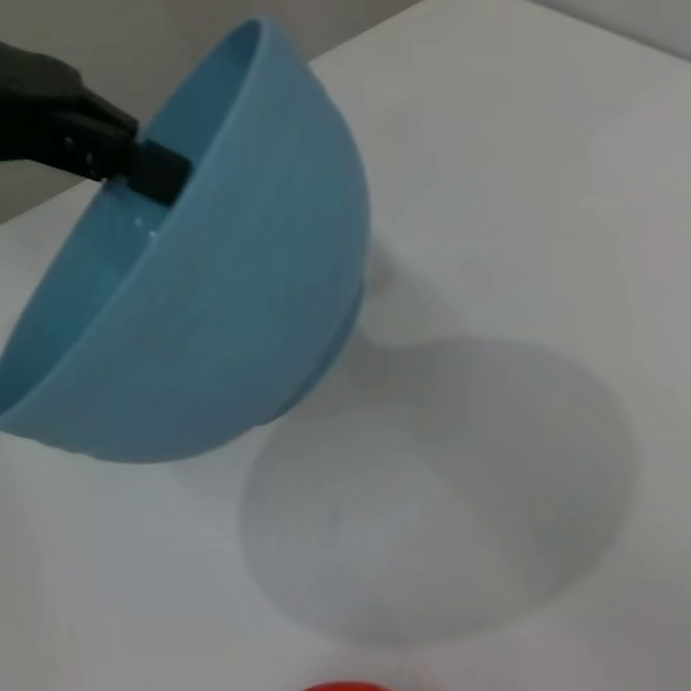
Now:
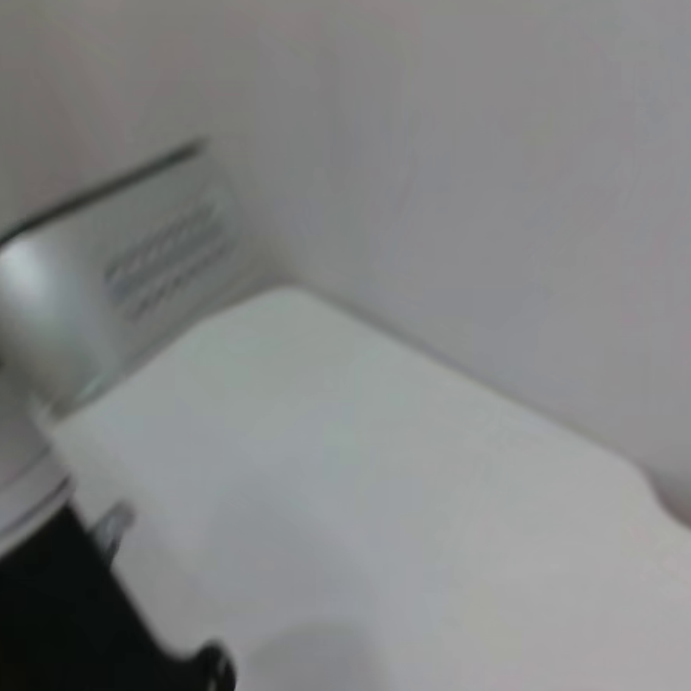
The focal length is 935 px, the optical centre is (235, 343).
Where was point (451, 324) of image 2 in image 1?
[679, 19]
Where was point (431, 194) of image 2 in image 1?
out of view
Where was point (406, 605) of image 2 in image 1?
[630, 378]
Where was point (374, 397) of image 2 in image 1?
[574, 124]
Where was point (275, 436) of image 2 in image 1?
[446, 183]
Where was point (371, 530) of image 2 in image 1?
[577, 289]
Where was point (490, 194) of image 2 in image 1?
out of view
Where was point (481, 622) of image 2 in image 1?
out of view
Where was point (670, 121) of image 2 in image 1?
out of view
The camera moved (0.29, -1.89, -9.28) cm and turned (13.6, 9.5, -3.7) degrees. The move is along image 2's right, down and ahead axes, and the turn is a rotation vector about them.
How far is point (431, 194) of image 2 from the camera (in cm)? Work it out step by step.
In image 1: out of view, so can't triangulate
Depth ≈ 60.0 cm
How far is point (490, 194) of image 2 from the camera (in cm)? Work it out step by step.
In image 1: out of view, so can't triangulate
Depth ≈ 55.2 cm
